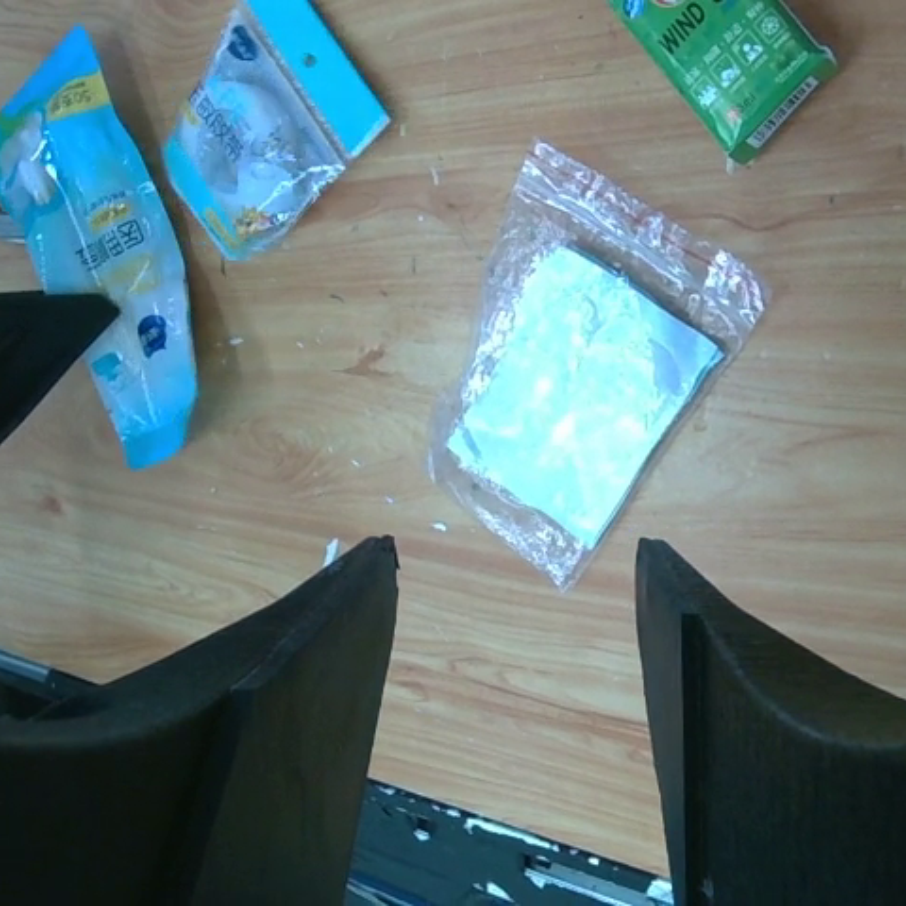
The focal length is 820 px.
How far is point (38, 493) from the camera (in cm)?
46.6
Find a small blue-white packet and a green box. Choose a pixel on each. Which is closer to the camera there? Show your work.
Small blue-white packet: pixel (55, 159), depth ≈ 34.6 cm
Green box: pixel (733, 48), depth ≈ 21.3 cm
Comparison: 21.3 < 34.6
Closer: green box
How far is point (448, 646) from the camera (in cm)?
34.3
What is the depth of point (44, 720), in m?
0.066
